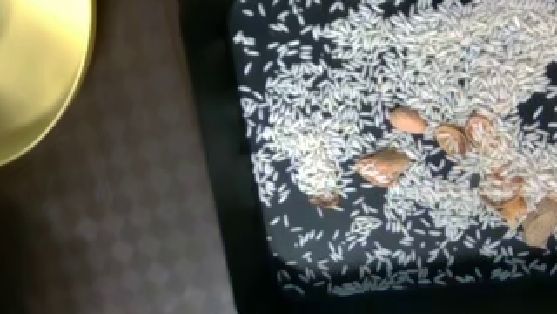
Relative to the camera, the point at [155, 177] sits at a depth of 13 inches.
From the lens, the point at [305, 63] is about 11 inches away.
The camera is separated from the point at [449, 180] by 11 inches.
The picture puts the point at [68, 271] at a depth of 14 inches.
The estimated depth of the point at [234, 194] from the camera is 12 inches.
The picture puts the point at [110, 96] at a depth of 13 inches.
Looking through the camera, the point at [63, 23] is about 12 inches away.
